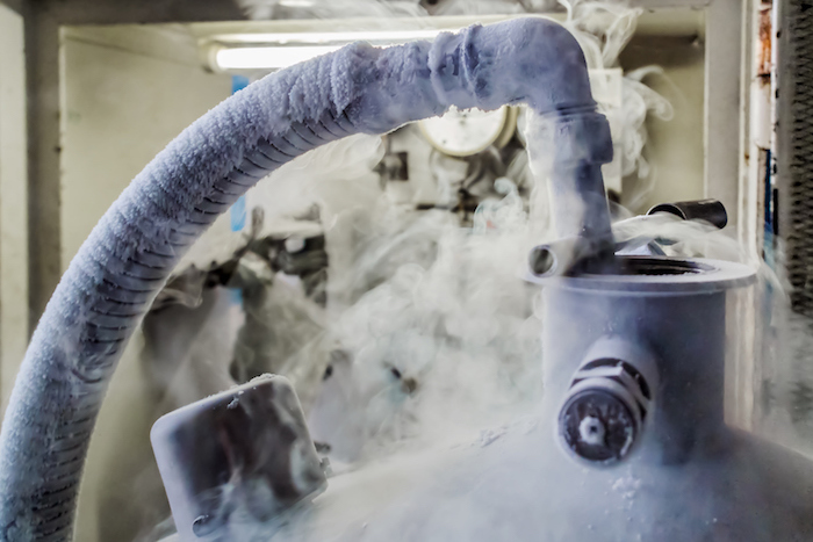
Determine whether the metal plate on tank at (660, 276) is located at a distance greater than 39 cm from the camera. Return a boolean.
True

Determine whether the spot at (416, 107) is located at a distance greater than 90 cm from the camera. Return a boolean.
False

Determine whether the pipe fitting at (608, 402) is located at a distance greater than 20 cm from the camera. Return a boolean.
True

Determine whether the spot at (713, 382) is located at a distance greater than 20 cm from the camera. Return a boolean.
True

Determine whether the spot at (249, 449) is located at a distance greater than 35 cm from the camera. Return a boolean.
True

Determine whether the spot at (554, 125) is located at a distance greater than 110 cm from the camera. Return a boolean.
False

